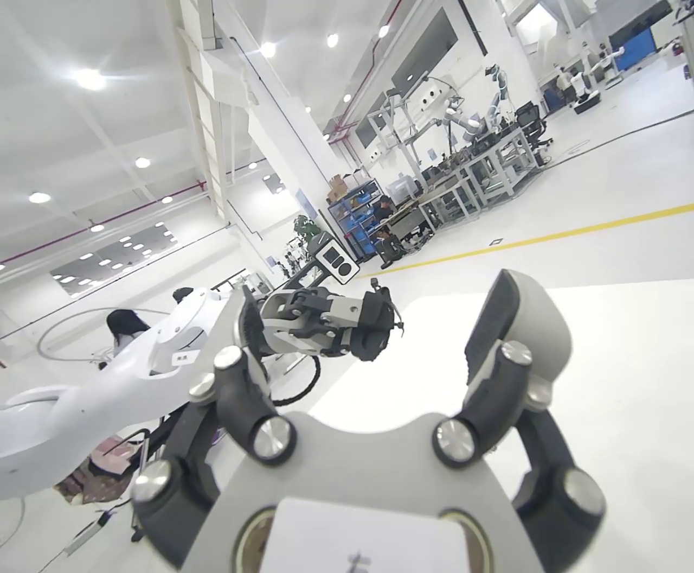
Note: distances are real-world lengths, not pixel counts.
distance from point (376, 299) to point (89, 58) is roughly 6.3 meters
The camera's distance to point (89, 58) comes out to 3.6 meters.
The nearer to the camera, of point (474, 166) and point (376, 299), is point (376, 299).
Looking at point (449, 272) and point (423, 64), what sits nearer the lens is point (449, 272).
